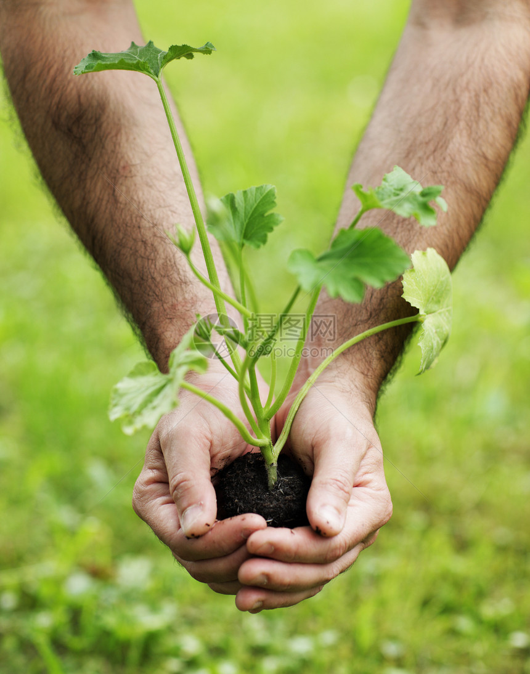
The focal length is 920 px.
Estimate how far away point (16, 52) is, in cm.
65.1
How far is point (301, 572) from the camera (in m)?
0.513
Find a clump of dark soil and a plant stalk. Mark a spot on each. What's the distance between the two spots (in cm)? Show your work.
Clump of dark soil: at (257, 493), depth ≈ 53.2 cm
Plant stalk: at (198, 220), depth ≈ 49.3 cm
Gap across the image ≈ 15.6 cm
Depth gap = 53.2 - 49.3 = 3.9 cm
Distance = sqrt(gap across the image^2 + depth gap^2) = sqrt(15.6^2 + 3.9^2) = 16.1 cm
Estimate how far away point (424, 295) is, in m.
0.524
